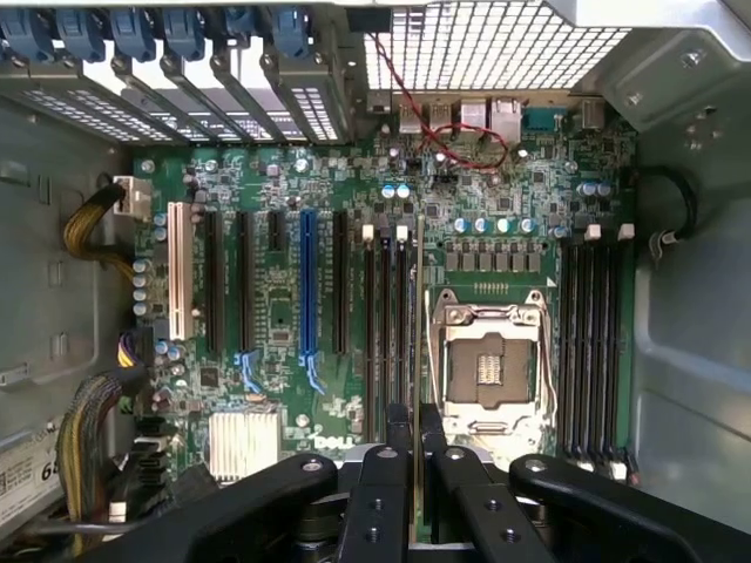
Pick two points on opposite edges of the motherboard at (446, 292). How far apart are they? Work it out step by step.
Actual size ≈ 31.6 cm
Edges: (134, 309), (631, 282)
Size in pixels = √((631 - 134)² + (309 - 282)²) = 498 px
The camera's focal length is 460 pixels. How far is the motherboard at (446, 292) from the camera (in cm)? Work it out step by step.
Distance from the camera = focal length × actual size / size in pixels = 460 × 31.6 / 498 = 29.2 cm
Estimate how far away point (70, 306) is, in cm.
25.2
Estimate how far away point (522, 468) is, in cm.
10.4
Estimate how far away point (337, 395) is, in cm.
30.0
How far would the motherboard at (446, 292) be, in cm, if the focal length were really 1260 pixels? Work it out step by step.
Distance from the camera = focal length × actual size / size in pixels = 1260 × 31.6 / 498 = 80.0 cm
